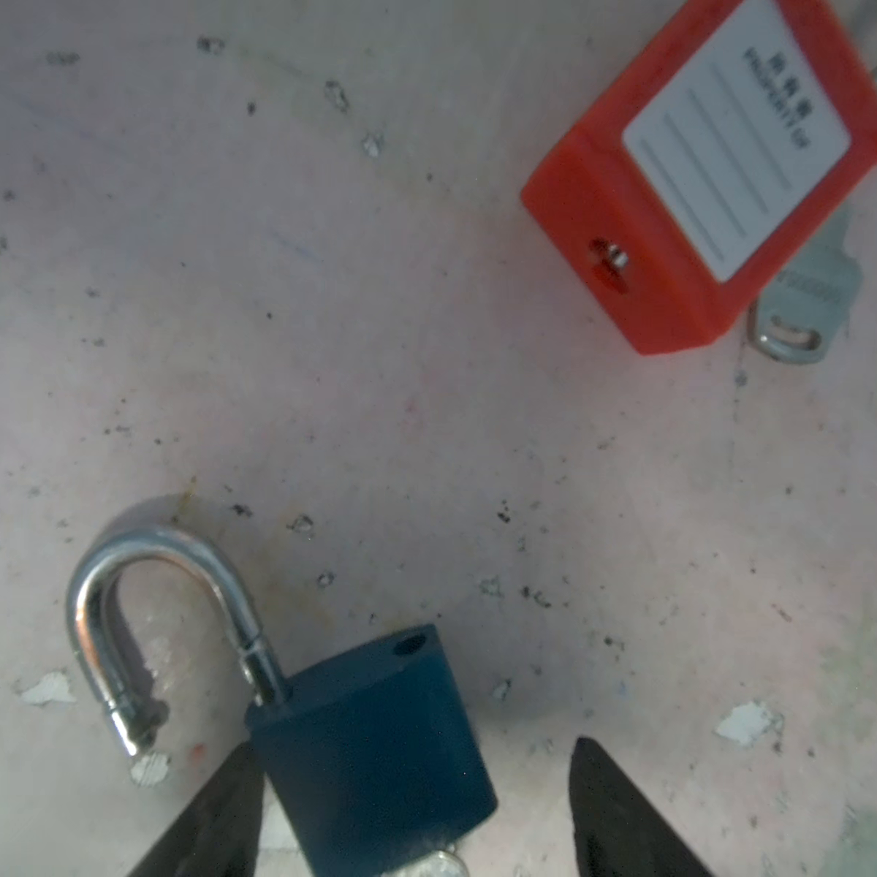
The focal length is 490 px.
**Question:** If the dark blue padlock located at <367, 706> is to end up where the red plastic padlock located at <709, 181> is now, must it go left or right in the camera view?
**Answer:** right

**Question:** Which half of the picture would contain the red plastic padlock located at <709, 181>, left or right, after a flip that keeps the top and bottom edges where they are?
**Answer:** left

